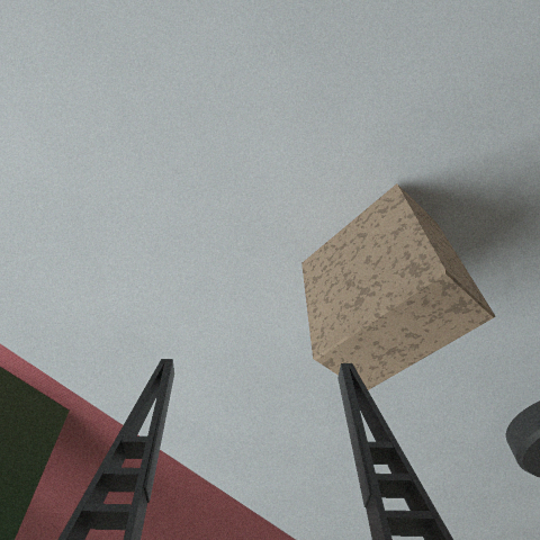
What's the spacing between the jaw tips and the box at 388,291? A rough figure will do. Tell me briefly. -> 6 cm, roughly.
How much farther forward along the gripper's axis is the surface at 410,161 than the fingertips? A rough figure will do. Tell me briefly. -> 9 cm in the pointing direction.
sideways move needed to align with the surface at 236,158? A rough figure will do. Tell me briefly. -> About 1 cm to the left.
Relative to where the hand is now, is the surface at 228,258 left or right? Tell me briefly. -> From what I can see, left.
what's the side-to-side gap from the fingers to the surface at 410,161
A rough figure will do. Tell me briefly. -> From here, 7 cm to the right.
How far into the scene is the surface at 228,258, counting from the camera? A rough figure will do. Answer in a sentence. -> The surface at 228,258 sits about 23 cm away.
